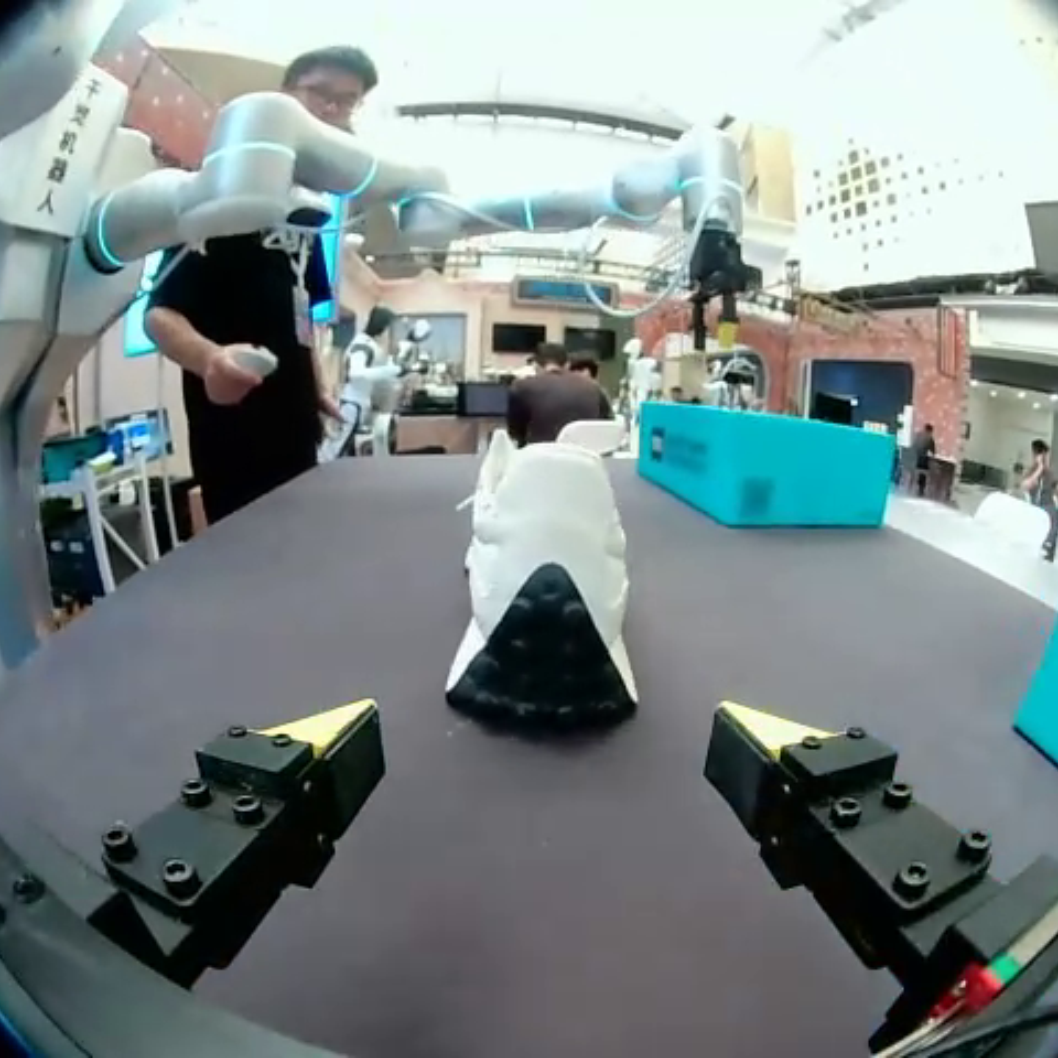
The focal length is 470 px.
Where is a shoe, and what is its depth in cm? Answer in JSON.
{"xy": [543, 655], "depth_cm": 18.3}
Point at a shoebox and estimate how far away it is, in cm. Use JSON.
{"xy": [752, 468], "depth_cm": 51.8}
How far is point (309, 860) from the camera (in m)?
0.064
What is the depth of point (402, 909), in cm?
10.6
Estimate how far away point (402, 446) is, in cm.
245.6
